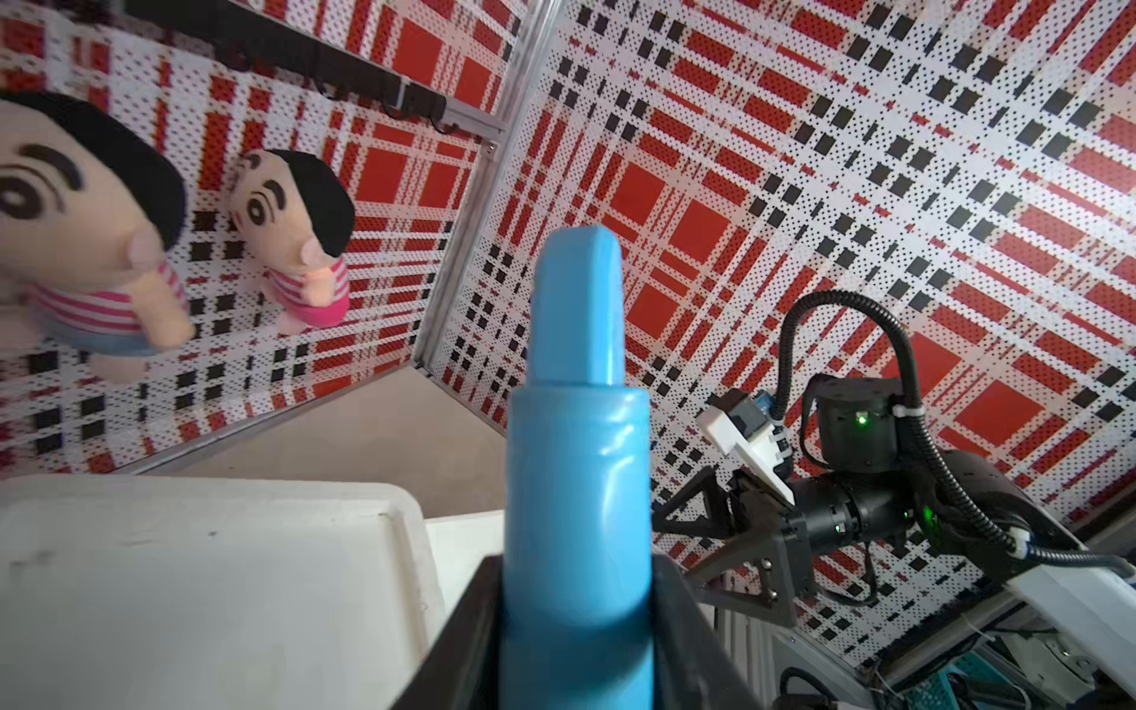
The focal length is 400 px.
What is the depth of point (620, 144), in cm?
64.3
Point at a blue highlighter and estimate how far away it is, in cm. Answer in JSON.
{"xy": [577, 657], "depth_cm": 7.4}
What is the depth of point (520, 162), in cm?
70.8
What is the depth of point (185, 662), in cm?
17.9
